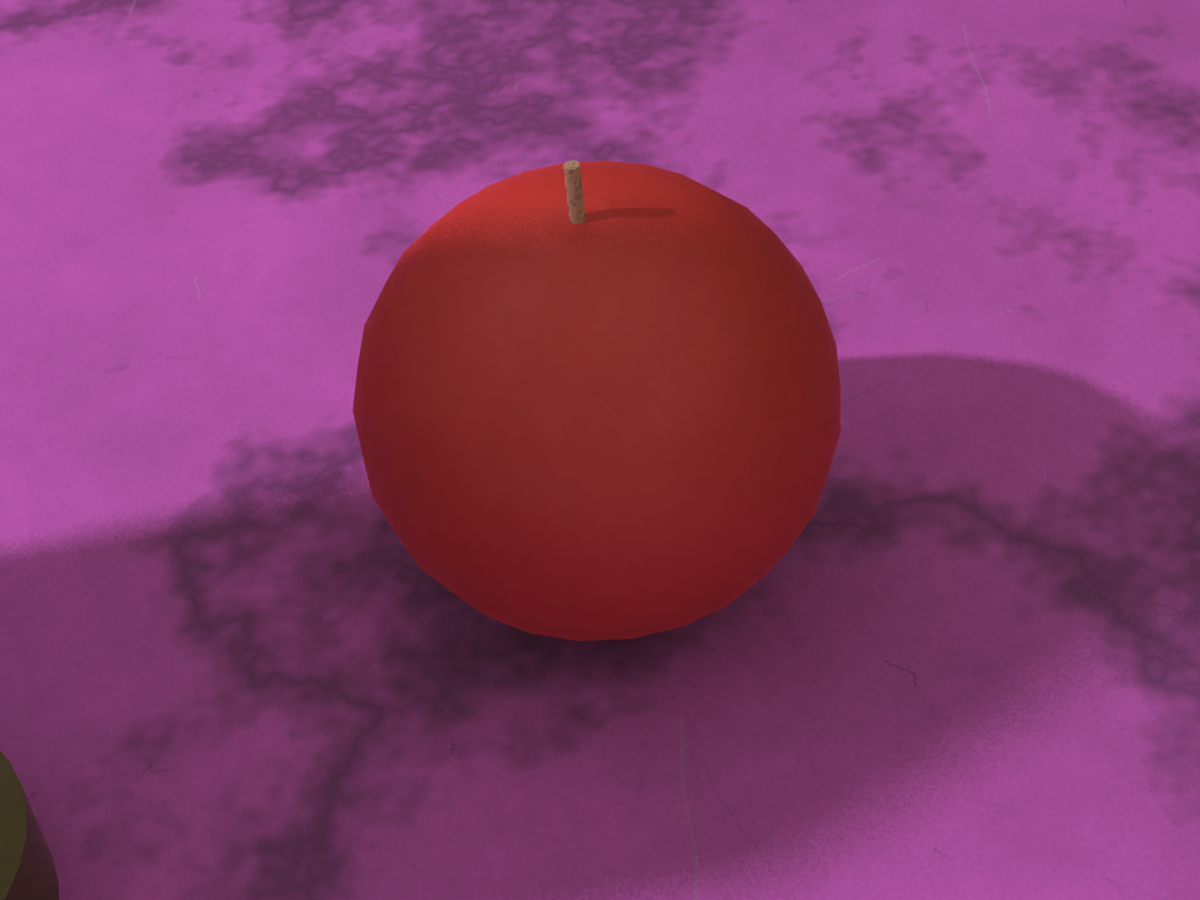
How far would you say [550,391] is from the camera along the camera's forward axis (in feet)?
1.01

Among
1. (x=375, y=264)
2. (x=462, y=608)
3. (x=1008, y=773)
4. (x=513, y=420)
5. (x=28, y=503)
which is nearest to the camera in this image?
(x=513, y=420)

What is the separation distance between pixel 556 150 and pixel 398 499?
162 millimetres

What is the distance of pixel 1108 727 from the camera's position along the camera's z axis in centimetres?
33.5

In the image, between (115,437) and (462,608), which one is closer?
(462,608)

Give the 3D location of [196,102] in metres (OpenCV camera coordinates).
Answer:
(-0.097, -0.084, 0.498)

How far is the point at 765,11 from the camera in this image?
0.51 m

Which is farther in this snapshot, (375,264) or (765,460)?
(375,264)

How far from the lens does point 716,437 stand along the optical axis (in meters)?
0.31

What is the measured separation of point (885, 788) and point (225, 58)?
0.27m

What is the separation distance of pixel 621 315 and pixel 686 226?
0.85 inches

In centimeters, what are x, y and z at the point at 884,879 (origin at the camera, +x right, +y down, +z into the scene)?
(4.4, 6.6, 31.7)

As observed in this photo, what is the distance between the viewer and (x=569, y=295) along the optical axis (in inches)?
12.28

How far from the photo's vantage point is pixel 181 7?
53.2cm

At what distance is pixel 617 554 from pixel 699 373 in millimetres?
30

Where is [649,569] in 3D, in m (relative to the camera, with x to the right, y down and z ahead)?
(0.008, 0.018, 0.319)

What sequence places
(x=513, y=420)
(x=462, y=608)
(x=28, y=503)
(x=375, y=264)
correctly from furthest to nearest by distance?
(x=375, y=264), (x=28, y=503), (x=462, y=608), (x=513, y=420)

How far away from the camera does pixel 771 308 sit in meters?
0.32

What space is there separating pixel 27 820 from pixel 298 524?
0.09 meters

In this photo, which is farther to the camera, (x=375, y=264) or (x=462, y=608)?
(x=375, y=264)

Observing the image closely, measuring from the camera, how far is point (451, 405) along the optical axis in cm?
31.4

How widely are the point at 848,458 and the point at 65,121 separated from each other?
0.22 meters

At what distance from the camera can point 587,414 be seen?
308 millimetres
